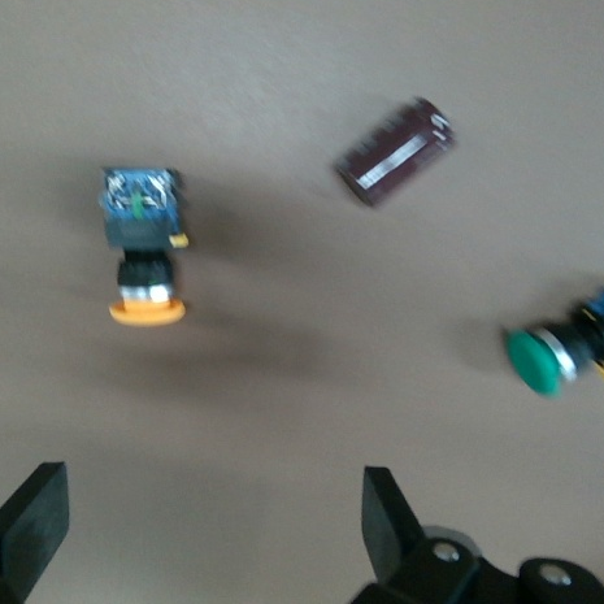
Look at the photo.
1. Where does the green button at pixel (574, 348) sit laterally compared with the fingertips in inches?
7.3 inches right
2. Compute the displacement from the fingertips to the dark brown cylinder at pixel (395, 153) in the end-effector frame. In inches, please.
3.2 inches right, 4.6 inches up and 3.5 inches forward
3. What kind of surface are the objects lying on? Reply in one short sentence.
They are lying on a plain, smooth, greyish-beige surface.
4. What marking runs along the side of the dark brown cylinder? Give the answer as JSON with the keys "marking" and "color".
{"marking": "stripe", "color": "white"}
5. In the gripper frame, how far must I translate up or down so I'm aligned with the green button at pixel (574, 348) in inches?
0.7 inches up
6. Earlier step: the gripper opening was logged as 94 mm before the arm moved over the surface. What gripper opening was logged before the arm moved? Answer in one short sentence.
The logged gripper opening was 94 mm.
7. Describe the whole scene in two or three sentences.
Two push-button parts, one with an orange-yellow cap and one with a green cap, lie on a plain pale surface along with a dark brown cylinder. The green-capped one is cut off by the right edge of the view. Black gripper fingers reach in from the bottom corners.
